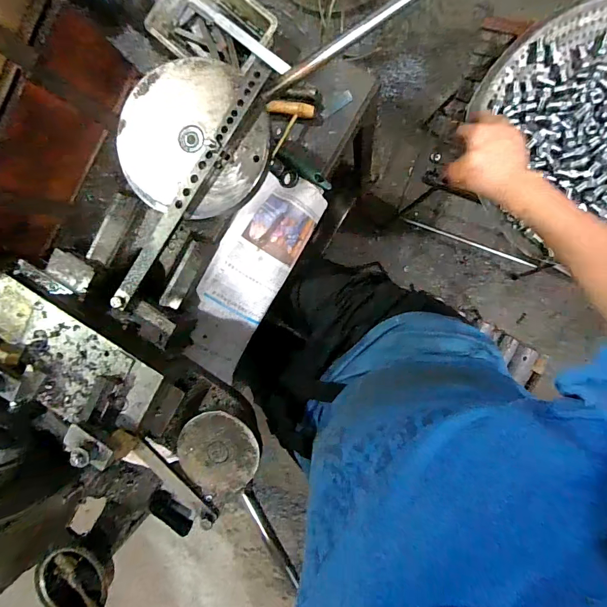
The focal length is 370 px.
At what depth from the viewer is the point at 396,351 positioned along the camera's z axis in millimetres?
526

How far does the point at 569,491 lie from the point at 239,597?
61.84 inches

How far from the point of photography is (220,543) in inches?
53.88

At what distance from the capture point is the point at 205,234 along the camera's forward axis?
482 millimetres

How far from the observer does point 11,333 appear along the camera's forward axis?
0.489m

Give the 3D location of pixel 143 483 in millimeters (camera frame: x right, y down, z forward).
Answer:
(-294, 330, 673)

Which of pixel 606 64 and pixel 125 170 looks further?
pixel 606 64

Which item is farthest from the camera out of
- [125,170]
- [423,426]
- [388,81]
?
[388,81]

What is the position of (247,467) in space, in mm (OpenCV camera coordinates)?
(-66, 196, 439)

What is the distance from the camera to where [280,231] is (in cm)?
56.1

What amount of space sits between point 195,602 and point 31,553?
1.233 meters

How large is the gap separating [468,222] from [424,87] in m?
0.462

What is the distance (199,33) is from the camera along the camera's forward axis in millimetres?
562

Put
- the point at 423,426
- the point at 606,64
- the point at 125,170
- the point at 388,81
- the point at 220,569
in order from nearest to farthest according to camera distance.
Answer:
the point at 423,426, the point at 125,170, the point at 606,64, the point at 388,81, the point at 220,569

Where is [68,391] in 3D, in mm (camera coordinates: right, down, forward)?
(-274, 103, 429)

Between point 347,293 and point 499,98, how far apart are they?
376 millimetres

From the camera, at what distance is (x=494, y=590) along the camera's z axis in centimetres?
16.9

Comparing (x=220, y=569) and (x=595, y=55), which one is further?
(x=220, y=569)

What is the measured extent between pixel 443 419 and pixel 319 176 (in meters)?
0.403

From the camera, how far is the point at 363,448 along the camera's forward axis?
33.7cm

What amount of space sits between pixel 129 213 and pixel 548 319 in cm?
123.1

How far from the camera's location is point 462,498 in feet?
0.703
